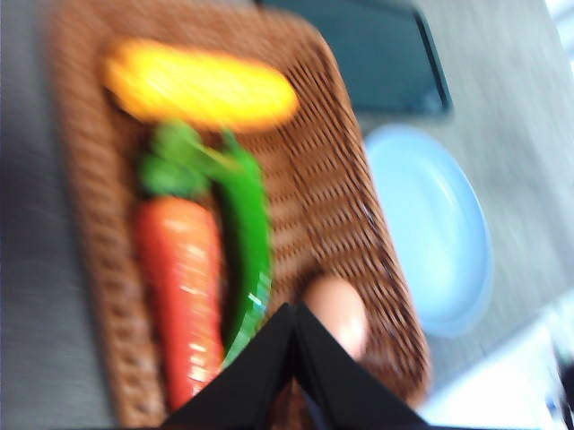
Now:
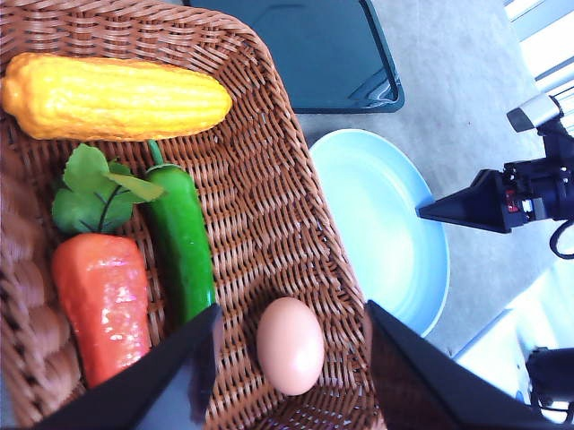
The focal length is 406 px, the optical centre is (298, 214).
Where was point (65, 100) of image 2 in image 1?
[158, 80]
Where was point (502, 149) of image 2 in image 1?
[547, 162]
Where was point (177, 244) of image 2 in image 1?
[241, 217]
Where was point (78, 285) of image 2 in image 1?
[160, 241]
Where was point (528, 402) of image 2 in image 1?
[560, 414]
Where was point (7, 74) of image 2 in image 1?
[110, 55]
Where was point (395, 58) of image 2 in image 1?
[444, 66]
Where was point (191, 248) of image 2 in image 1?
[253, 221]
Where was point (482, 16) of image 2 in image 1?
[532, 30]
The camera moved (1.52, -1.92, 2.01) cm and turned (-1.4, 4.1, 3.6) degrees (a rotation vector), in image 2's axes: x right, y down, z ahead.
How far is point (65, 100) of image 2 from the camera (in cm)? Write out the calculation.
In image 1: (158, 80)
Lens distortion: small
With the camera's turn undone = (158, 80) rotated by (1.4, -4.1, -3.6) degrees = (114, 75)
Shift in x = 114 − 65 = 49 px
Pixels from centre = 114 − 298 = -184 px
Depth = (focal length × move right − pixels from centre × move ahead) ÷ shift = (406 × 1.52 − (-184) × 2.01) ÷ 49 = (617.12 − (-369.84)) ÷ 49 = 986.96 ÷ 49 = 20.1 cm
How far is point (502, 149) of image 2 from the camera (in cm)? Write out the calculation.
In image 1: (547, 162)
Lens distortion: small
With the camera's turn undone = (547, 162) rotated by (1.4, -4.1, -3.6) degrees = (506, 140)
Shift in y = 140 − 149 = -9 px, too small to triangulate
Estimated depth ≈ 67.6 cm
